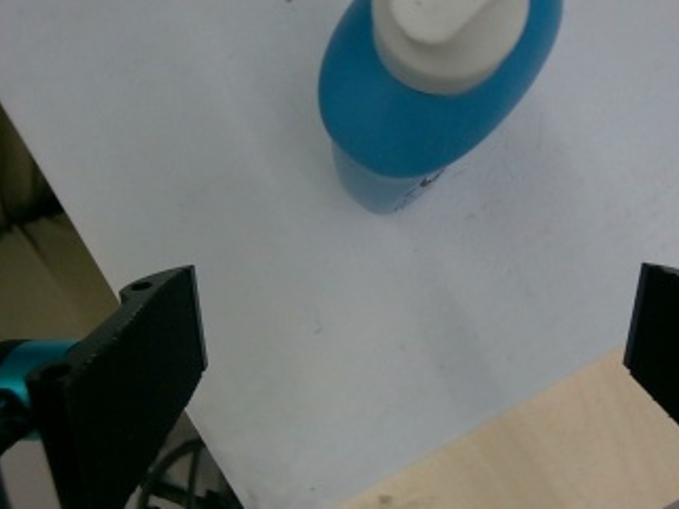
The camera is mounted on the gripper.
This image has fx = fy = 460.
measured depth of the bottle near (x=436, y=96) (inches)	4.1
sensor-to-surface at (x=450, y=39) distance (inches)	3.4
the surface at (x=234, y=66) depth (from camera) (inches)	11.3
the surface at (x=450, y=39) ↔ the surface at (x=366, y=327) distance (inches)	8.5
